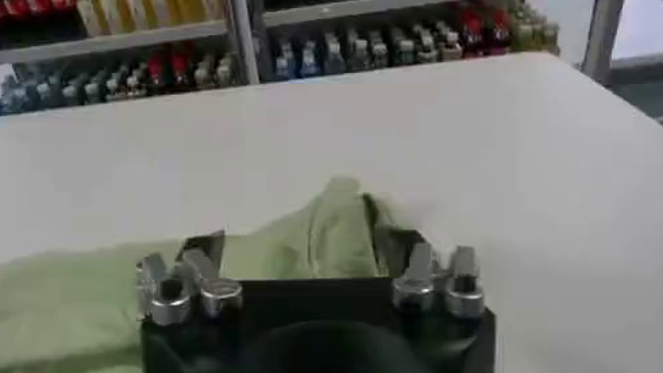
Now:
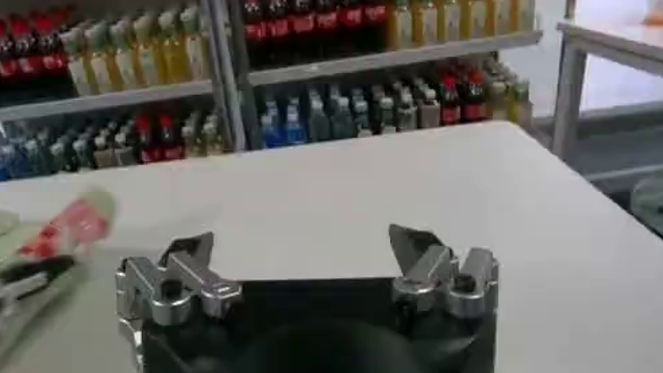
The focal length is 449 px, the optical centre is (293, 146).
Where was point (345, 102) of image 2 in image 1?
[362, 45]
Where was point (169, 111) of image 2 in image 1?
[182, 54]
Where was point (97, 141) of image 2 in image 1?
[109, 84]
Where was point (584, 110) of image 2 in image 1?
[616, 57]
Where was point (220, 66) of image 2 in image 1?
[234, 7]
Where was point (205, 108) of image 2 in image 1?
[219, 51]
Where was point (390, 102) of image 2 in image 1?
[411, 45]
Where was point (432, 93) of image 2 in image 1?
[454, 36]
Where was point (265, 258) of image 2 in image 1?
[285, 190]
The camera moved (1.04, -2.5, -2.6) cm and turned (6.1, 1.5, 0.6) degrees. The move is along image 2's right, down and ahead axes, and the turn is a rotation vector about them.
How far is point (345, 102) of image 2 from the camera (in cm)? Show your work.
In image 1: (362, 45)
Lens distortion: small
Without the rotation = (362, 45) rotated by (-6.1, -1.5, -0.6) degrees = (348, 94)
Parallax in y = 94 − 102 = -8 px, too small to triangulate
Depth ≈ 139.6 cm
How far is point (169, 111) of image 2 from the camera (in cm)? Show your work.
In image 1: (182, 54)
Lens distortion: small
Without the rotation = (182, 54) rotated by (-6.1, -1.5, -0.6) degrees = (171, 104)
Parallax in y = 104 − 111 = -7 px, too small to triangulate
Depth ≈ 152.9 cm
